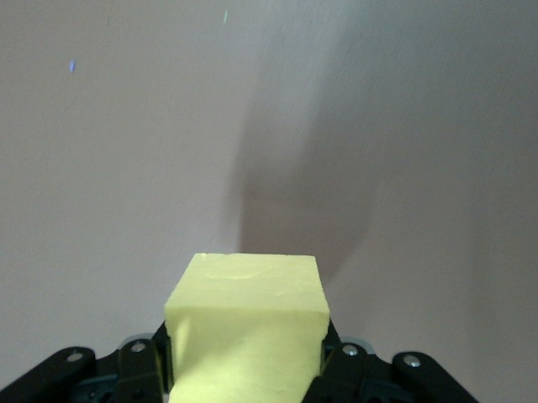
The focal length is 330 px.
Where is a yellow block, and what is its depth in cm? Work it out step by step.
Location: (247, 315)
Opposite edges: (166, 328), (327, 328)
Apparent span = 327 − 166 = 161 px
Physical span ≈ 6.0 cm
Distance from the camera = focal length × physical span ÷ apparent span = 330 × 6.0 ÷ 161 = 12.3 cm
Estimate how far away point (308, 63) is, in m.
0.213
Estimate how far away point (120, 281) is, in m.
0.242
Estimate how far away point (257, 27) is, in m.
0.213
